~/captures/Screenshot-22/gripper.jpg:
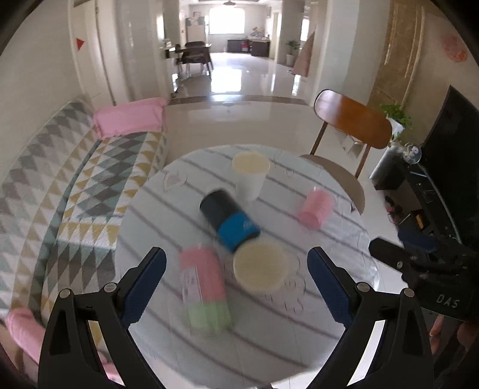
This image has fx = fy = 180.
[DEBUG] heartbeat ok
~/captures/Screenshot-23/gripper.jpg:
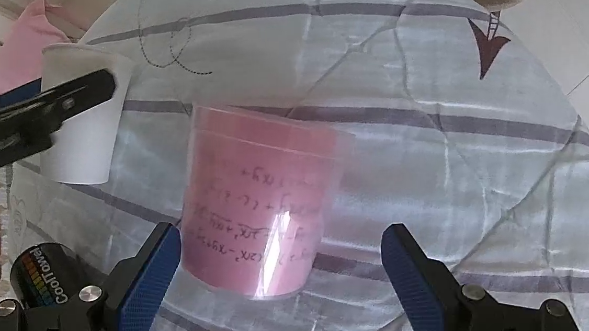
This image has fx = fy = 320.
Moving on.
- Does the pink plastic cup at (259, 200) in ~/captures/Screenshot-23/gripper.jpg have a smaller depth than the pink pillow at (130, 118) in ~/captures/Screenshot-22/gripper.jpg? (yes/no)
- Yes
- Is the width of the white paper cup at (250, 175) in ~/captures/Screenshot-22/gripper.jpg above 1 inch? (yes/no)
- Yes
